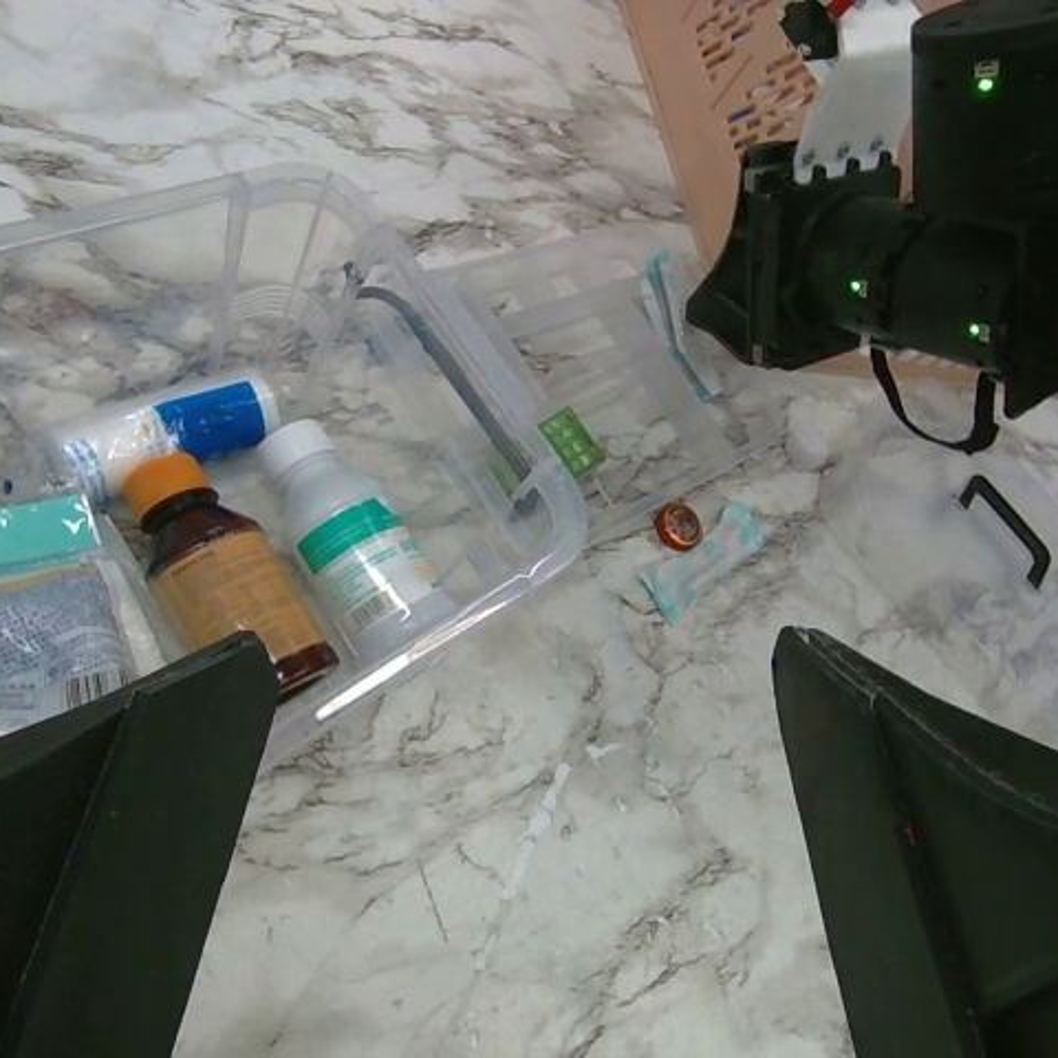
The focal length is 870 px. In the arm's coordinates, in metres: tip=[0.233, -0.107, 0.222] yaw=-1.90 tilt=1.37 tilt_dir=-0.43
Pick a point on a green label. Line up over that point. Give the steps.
Green label: pixel (366, 519)
Where the gripper would land: (287, 826)
Gap right in the picture ~ 0.007 m
Gap up in the picture ~ 0.107 m
Picture right, in the arm's axes = (cos(yaw), sin(yaw)) = (cos(-1.90), sin(-1.90)) = (-0.323, -0.946)
Picture up, in the arm's axes = (-sin(yaw), cos(yaw)) = (0.946, -0.323)
Move = gap right * picture right + gap up * picture up = 0.007 * (-0.323, -0.946) + 0.107 * (0.946, -0.323) = (0.099, -0.041) m
Goal = tip + move = (0.233, -0.107) + (0.099, -0.041) = (0.332, -0.148) m
Distance to move = sqrt(0.099**2 + (-0.041)**2) = 0.107 m
Already lined up (within 0.02 m)? 0.107 >= 0.02, so no
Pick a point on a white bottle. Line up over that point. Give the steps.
White bottle: pixel (375, 583)
Where the gripper would land: (287, 826)
Gap right in the picture ~ 0.013 m
Gap up in the picture ~ 0.083 m
Picture right, in the arm's axes = (cos(yaw), sin(yaw)) = (cos(-1.90), sin(-1.90)) = (-0.323, -0.946)
Picture up, in the arm's axes = (-sin(yaw), cos(yaw)) = (0.946, -0.323)
Move = gap right * picture right + gap up * picture up = 0.013 * (-0.323, -0.946) + 0.083 * (0.946, -0.323) = (0.074, -0.039) m
Goal = tip + move = (0.233, -0.107) + (0.074, -0.039) = (0.307, -0.146) m
Distance to move = sqrt(0.074**2 + (-0.039)**2) = 0.084 m
Already lined up (within 0.02 m)? 0.084 >= 0.02, so no
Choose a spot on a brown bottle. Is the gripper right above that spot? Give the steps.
Brown bottle: pixel (214, 571)
Where the gripper would land: (287, 826)
Gap right in the picture ~ -0.044 m
Gap up in the picture ~ 0.076 m
Picture right, in the arm's axes = (cos(yaw), sin(yaw)) = (cos(-1.90), sin(-1.90)) = (-0.323, -0.946)
Picture up, in the arm's axes = (-sin(yaw), cos(yaw)) = (0.946, -0.323)
Move = gap right * picture right + gap up * picture up = -0.044 * (-0.323, -0.946) + 0.076 * (0.946, -0.323) = (0.086, 0.017) m
Goal = tip + move = (0.233, -0.107) + (0.086, 0.017) = (0.319, -0.090) m
Distance to move = sqrt(0.086**2 + 0.017**2) = 0.088 m
Lined up (within 0.02 m)? 0.088 >= 0.02, so no
